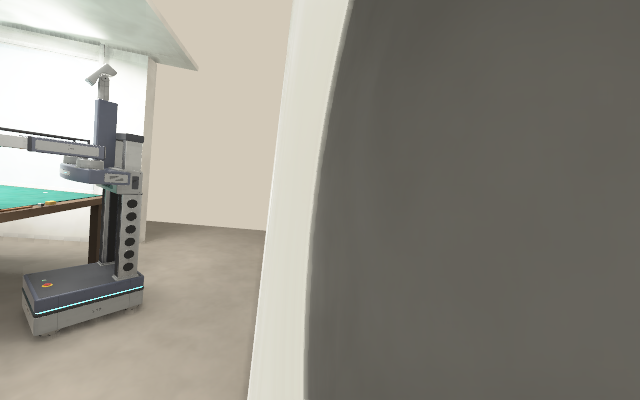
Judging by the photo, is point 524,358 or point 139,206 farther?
point 139,206

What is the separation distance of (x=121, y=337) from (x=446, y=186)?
215.2 cm

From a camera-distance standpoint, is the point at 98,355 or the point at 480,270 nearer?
the point at 480,270

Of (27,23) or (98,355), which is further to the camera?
(27,23)

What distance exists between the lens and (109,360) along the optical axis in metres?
1.388

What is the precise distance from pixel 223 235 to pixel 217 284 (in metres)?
1.852

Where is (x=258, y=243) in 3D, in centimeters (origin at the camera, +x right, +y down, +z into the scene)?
(-101.0, 71.4, 397.1)

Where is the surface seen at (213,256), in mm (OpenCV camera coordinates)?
(-1390, 738, 3156)

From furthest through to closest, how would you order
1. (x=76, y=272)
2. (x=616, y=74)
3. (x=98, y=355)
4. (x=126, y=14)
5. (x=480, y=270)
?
1. (x=126, y=14)
2. (x=76, y=272)
3. (x=98, y=355)
4. (x=480, y=270)
5. (x=616, y=74)

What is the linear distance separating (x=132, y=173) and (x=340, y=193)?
182.4 cm

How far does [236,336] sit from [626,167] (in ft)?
6.661

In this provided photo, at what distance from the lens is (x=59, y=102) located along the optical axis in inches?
111.87

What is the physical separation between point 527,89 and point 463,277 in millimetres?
137

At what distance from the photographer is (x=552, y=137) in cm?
13.8

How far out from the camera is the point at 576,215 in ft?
0.405

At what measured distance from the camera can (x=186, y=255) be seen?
3070 millimetres

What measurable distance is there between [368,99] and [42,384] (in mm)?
1984

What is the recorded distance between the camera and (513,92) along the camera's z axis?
0.540 feet

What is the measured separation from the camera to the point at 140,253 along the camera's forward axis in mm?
2942

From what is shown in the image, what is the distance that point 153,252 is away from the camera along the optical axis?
119.11 inches

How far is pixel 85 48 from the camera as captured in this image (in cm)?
284.8

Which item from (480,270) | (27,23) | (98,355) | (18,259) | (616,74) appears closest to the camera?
(616,74)

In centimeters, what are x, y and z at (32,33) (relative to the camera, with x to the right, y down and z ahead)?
(-325.7, -188.6, 273.9)
